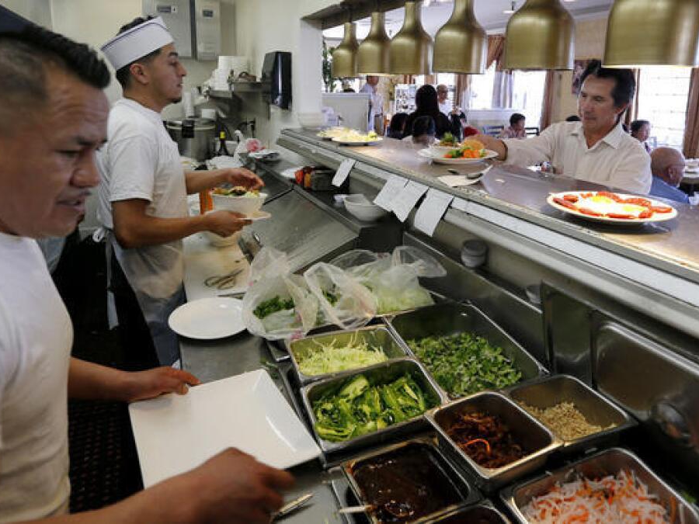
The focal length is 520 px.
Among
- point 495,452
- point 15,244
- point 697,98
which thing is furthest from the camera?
point 697,98

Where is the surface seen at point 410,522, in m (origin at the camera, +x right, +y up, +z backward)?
(0.13, -0.56, -1.11)

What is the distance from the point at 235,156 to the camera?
209 inches

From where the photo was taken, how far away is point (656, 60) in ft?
4.16

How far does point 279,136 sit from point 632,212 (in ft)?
12.7

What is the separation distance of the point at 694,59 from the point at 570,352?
831mm

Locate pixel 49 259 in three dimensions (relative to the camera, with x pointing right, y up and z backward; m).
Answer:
(-2.44, 0.02, -4.26)

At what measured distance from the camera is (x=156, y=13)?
19.6 feet

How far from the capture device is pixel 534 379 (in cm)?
152

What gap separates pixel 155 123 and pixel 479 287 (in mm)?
1600

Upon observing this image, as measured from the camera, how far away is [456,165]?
2.33 meters

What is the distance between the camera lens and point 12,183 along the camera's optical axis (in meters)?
0.83

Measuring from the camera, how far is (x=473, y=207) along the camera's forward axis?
1778 millimetres

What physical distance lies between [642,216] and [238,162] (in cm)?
432

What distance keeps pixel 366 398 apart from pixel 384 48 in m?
2.09

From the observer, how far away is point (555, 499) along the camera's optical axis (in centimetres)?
118

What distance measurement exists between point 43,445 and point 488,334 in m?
1.39

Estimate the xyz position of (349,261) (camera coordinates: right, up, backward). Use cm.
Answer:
(0, 0, -234)

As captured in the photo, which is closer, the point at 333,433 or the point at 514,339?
the point at 333,433

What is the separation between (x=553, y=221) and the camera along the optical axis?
145 centimetres

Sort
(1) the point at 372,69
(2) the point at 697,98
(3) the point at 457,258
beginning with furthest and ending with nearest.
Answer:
(2) the point at 697,98, (1) the point at 372,69, (3) the point at 457,258

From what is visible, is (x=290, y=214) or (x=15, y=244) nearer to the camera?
(x=15, y=244)

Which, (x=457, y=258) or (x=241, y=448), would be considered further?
(x=457, y=258)
